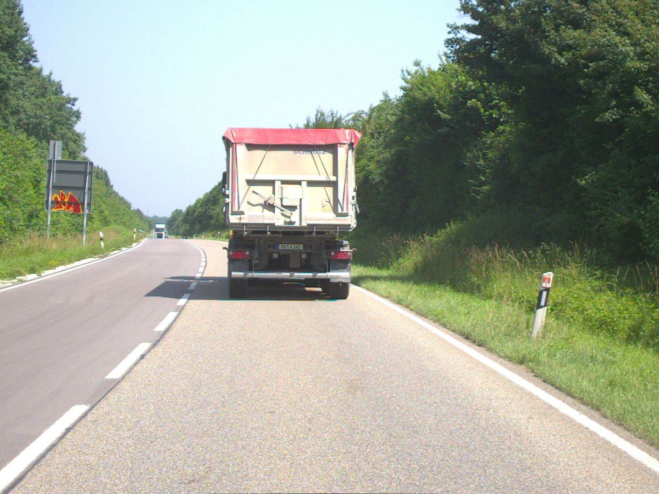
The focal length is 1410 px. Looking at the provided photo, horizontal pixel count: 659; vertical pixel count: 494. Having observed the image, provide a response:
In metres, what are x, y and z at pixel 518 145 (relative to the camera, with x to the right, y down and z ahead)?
(5.45, -2.92, 40.75)

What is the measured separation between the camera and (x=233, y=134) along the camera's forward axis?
88.2 feet

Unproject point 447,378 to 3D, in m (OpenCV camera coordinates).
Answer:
(1.17, 1.30, 14.00)

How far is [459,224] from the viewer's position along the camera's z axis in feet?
161

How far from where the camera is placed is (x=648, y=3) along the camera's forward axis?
95.7ft

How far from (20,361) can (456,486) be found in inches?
312

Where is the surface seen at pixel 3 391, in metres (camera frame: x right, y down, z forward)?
(-2.89, 1.27, 12.47)

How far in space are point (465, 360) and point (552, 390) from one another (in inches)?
113

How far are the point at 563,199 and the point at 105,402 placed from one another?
26.4 metres

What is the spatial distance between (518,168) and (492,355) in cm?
2468

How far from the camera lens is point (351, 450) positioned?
9.58 meters

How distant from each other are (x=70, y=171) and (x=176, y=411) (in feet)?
193

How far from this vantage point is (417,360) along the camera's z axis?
15.9 meters

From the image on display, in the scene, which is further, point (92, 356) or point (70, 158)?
point (70, 158)

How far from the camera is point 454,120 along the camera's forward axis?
48932 millimetres

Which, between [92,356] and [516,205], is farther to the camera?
[516,205]

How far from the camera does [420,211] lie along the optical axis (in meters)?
62.2

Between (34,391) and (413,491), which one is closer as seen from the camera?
(413,491)

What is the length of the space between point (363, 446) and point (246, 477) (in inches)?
52.1

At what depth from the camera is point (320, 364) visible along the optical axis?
15.2 meters

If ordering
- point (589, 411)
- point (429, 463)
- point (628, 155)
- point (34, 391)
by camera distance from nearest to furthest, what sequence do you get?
point (429, 463) → point (589, 411) → point (34, 391) → point (628, 155)

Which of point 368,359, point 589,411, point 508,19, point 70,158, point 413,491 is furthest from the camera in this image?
point 70,158

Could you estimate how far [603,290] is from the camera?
24.9 metres
